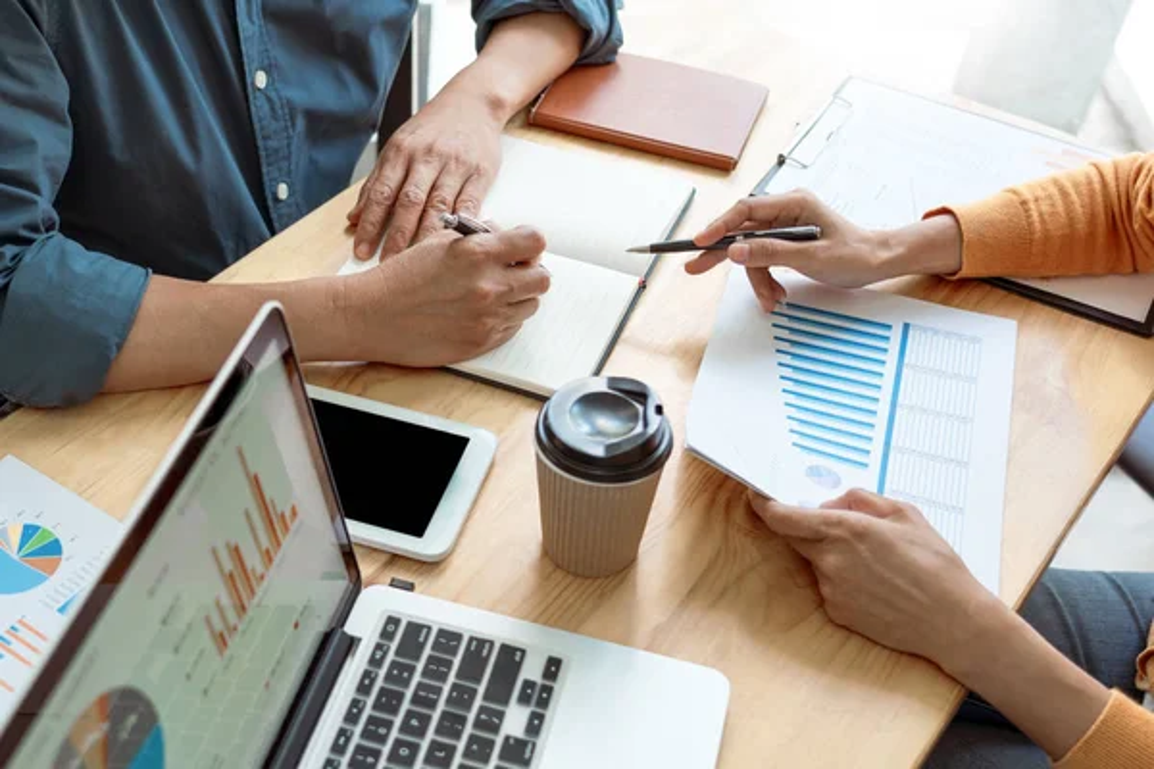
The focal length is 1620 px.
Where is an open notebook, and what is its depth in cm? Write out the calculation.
Pixel: (576, 256)
Edges: (526, 391), (610, 160)
Size in the image = √((610 - 526)² + (391 - 160)²) = 246 px
Real size ≈ 17.8 cm
Depth = focal length × real size / size in the image = 1620 × 17.8 / 246 = 117.2 cm
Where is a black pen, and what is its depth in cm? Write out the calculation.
Pixel: (733, 239)
Edges: (629, 252), (820, 229)
Size in the image = √((820 - 629)² + (252 - 229)²) = 192 px
Real size ≈ 13.4 cm
Depth = focal length × real size / size in the image = 1620 × 13.4 / 192 = 113.1 cm
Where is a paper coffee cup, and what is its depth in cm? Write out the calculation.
Pixel: (599, 471)
Edges: (583, 575), (612, 377)
Size in the image = √((612 - 583)² + (575 - 377)²) = 200 px
Real size ≈ 11.3 cm
Depth = focal length × real size / size in the image = 1620 × 11.3 / 200 = 91.5 cm
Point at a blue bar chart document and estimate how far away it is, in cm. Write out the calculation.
Pixel: (862, 406)
Edges: (708, 352), (1004, 452)
Size in the image = √((1004 - 708)² + (452 - 352)²) = 312 px
Real size ≈ 20.6 cm
Depth = focal length × real size / size in the image = 1620 × 20.6 / 312 = 107.0 cm
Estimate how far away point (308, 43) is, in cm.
127.3
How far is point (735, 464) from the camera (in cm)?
101.0
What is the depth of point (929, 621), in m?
0.949
